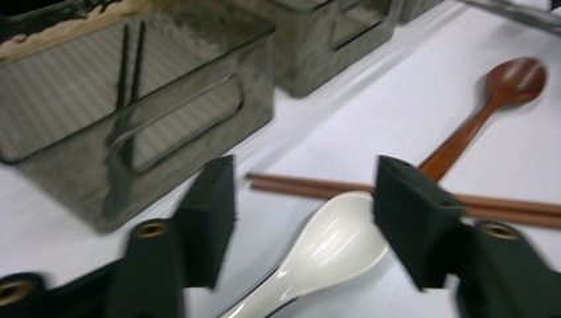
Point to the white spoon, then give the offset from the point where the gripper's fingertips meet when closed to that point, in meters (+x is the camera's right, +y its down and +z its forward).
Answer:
(331,248), offset (0.019, 0.043, 0.048)

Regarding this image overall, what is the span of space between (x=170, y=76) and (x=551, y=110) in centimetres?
33.9

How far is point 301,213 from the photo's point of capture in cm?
18.6

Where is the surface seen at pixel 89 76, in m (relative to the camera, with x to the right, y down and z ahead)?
(-0.180, -0.078, 0.269)

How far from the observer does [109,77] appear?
26.8cm

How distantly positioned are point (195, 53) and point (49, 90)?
134 mm

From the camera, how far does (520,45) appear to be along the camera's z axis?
30.3 cm

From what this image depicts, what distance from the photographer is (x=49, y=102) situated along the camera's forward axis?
24.8 centimetres

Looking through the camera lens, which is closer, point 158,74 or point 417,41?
point 158,74

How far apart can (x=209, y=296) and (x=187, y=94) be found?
0.111m

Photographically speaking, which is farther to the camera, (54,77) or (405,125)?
(54,77)

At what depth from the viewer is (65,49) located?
29.5 cm

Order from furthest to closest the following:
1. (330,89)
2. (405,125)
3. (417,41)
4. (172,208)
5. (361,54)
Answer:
(417,41), (361,54), (330,89), (405,125), (172,208)

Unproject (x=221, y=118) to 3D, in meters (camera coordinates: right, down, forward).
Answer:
(-0.048, -0.033, 0.234)

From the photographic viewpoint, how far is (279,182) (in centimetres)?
19.8

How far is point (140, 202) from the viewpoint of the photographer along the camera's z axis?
0.586ft

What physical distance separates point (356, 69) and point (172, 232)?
25.5 centimetres

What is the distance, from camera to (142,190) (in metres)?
0.174
